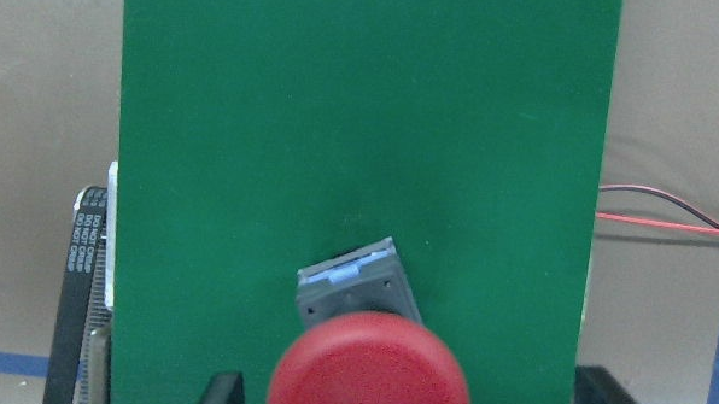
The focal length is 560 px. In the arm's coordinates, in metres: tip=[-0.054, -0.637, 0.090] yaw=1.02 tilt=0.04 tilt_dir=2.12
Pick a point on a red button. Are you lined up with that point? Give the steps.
Red button: pixel (368, 394)
Going straight down, the gripper lands at: (405, 382)
Gap right in the picture ≈ -0.011 m
Gap up in the picture ≈ 0.006 m (as if seen from straight overhead; perspective puts the point's pixel below the landing spot)
Picture right, in the arm's axes = (cos(yaw), sin(yaw)) = (cos(1.02), sin(1.02)) = (0.523, 0.852)
Picture up, in the arm's axes = (-sin(yaw), cos(yaw)) = (-0.852, 0.523)
Move = gap right × picture right + gap up × picture up = -0.011 × (0.523, 0.852) + 0.006 × (-0.852, 0.523) = (-0.011, -0.006) m
Target = tip + move = (-0.054, -0.637) + (-0.011, -0.006) = (-0.065, -0.643) m
Distance to move = √((-0.011)² + (-0.006)²) = 0.013 m
Lined up (within 0.02 m)? 0.013 < 0.02, so yes
